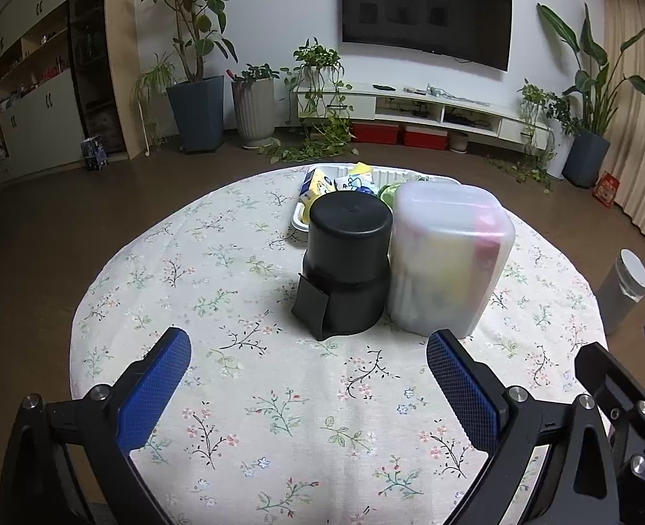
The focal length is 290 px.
From where the picture was taken, the spot at pixel [480, 113] is about 1.76 m away.
The camera sees the spot at pixel [200, 305] at a depth of 0.29 m.
The spot at pixel [166, 179] and the spot at pixel [62, 268] differ in depth, and the closer of them is the spot at pixel [62, 268].
Relative to the camera, the spot at pixel [544, 187] sits at a depth of 1.62 m.
The distance from the camera to the spot at pixel [255, 7] is 1.39 m.
The straight-line distance between the spot at pixel [480, 113] and the spot at pixel [255, 7] is 1.85 m.
The segment joining the spot at pixel [62, 268] and the spot at pixel [200, 305] has a length of 1.32 m.
The actual distance between the spot at pixel [544, 187] and the spot at pixel [166, 179] is close to 2.65 m.
